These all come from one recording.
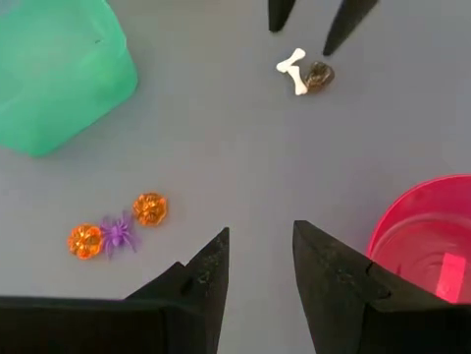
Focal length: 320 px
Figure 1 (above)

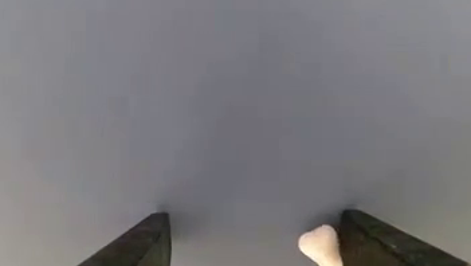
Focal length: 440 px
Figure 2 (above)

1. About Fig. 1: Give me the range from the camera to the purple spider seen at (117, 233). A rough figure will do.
Around 9 inches.
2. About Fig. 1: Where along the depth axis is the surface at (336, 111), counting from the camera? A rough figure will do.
9 inches.
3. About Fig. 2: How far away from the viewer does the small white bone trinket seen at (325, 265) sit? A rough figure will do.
The camera is 4 inches from the small white bone trinket seen at (325, 265).
